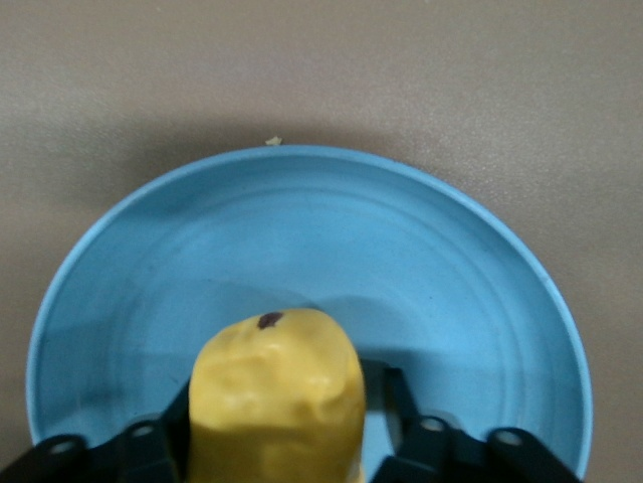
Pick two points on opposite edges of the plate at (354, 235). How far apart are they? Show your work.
Physical size ~ 17.9 cm
Edges: (50, 286), (571, 317)
Size in pixels = sqrt((571 - 50)**2 + (317 - 286)**2) = 522 px
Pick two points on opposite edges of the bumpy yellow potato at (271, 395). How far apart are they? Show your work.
Physical size ~ 5.4 cm
Edges: (189, 395), (364, 395)
Size in pixels = 364 - 189 = 175 px
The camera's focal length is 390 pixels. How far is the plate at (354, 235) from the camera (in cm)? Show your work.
Distance = focal length * physical size / size in pixels = 390 * 17.9 / 522 = 13.4 cm
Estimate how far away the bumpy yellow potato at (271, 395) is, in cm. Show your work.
Distance = focal length * physical size / size in pixels = 390 * 5.4 / 175 = 12.0 cm
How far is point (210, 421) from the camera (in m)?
0.112
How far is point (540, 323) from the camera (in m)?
0.134
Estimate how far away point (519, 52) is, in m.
0.130
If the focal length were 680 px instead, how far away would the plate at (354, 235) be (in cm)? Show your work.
Distance = focal length * physical size / size in pixels = 680 * 17.9 / 522 = 23.3 cm
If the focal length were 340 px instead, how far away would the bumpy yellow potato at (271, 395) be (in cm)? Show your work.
Distance = focal length * physical size / size in pixels = 340 * 5.4 / 175 = 10.5 cm
